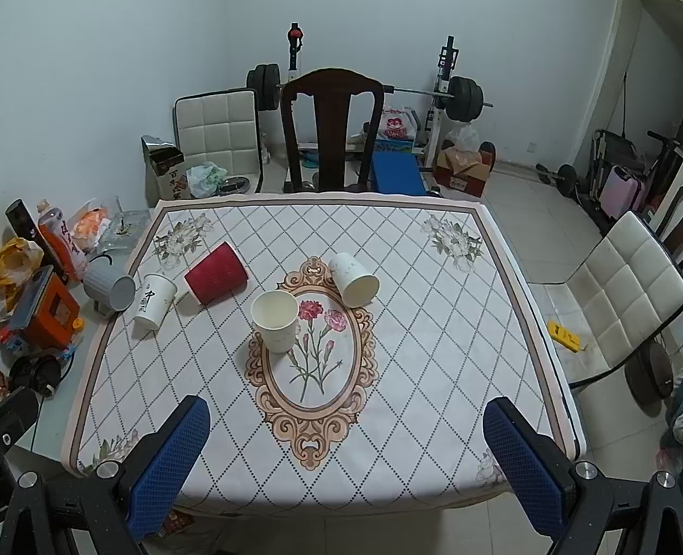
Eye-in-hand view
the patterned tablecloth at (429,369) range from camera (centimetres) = 53.5
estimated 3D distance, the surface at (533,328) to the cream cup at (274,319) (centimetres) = 51.3
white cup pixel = (353,279)
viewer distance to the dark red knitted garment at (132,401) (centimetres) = Not in view
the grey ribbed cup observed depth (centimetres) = 53.4
